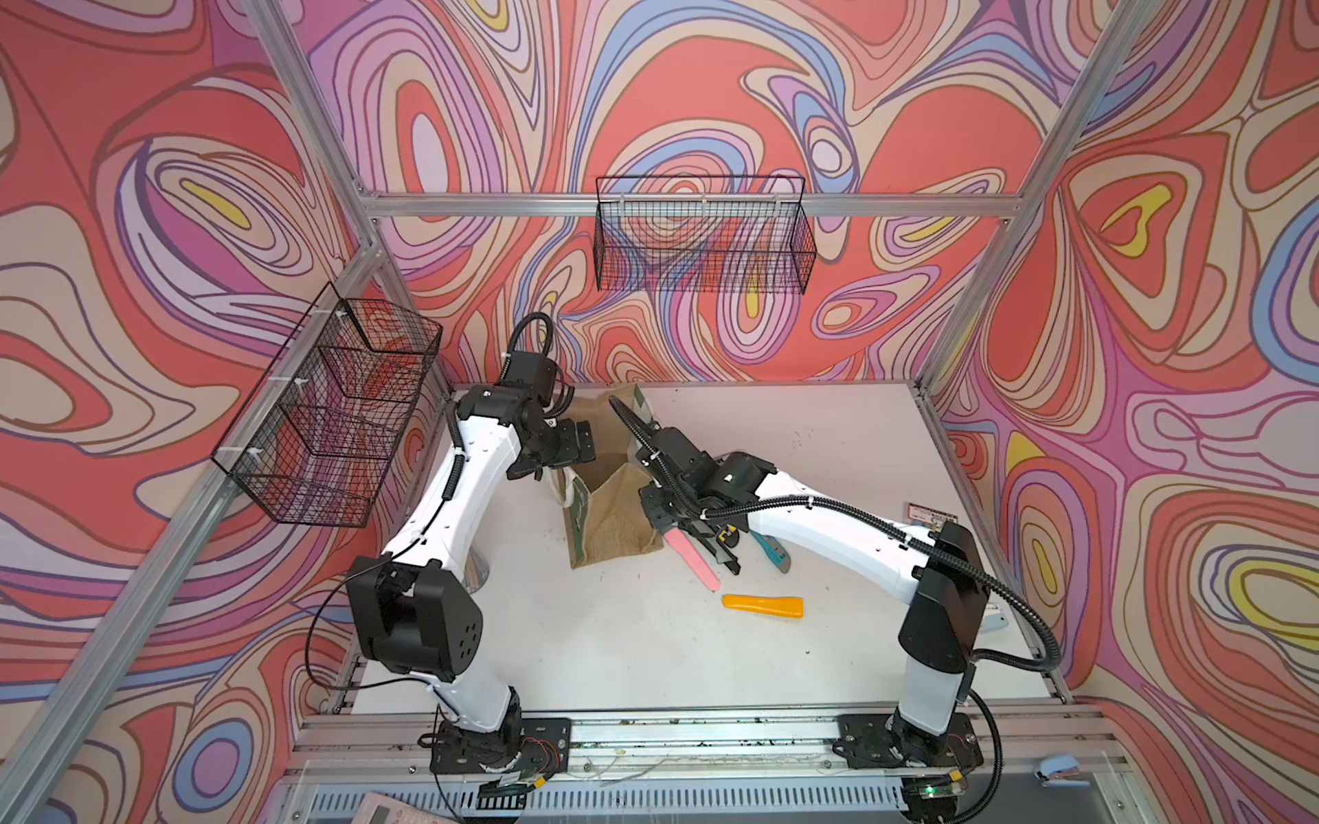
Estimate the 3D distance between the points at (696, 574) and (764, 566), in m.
0.129
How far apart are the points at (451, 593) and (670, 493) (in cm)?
27.7
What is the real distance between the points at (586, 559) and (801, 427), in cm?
56.5
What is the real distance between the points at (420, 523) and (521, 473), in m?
0.273
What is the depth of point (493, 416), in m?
0.557
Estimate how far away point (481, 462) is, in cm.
51.9
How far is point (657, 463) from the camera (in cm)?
60.0
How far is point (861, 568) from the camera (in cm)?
50.4
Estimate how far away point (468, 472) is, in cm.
51.2
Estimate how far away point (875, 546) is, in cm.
49.0
